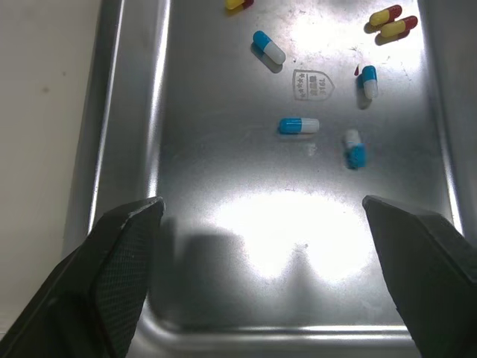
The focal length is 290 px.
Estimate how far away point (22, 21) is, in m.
0.159
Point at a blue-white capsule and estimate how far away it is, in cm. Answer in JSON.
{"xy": [298, 125], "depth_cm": 14.9}
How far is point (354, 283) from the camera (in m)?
0.133
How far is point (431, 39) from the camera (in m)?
0.168
